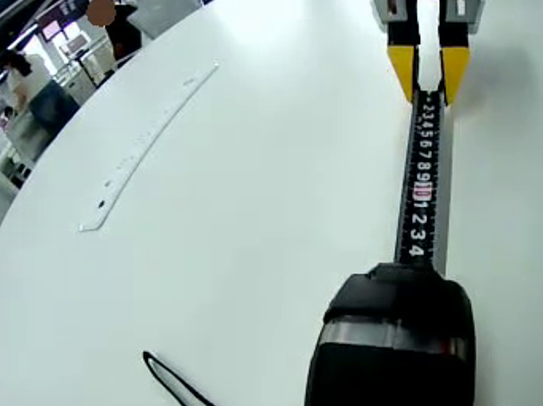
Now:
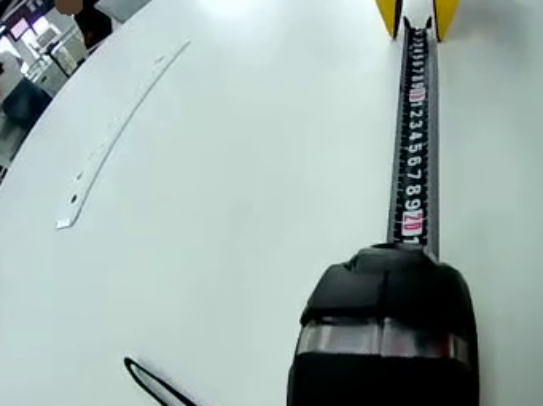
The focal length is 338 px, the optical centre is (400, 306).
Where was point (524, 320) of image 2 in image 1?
[524, 341]
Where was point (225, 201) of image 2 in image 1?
[252, 220]
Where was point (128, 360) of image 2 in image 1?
[146, 354]
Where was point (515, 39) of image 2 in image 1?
[526, 82]
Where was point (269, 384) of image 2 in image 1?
[283, 388]
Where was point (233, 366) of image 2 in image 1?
[249, 370]
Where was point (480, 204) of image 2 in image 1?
[487, 235]
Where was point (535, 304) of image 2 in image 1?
[535, 327]
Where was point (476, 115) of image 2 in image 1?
[487, 154]
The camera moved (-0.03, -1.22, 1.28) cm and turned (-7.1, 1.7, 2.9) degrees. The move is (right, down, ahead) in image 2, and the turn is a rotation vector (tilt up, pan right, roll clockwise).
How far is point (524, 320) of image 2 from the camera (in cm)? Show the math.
In image 1: (524, 341)
Lens distortion: too large to triangulate
Depth ≈ 15.1 cm
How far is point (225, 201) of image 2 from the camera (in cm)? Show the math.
In image 1: (252, 220)
Lens distortion: too large to triangulate
Depth ≈ 18.2 cm
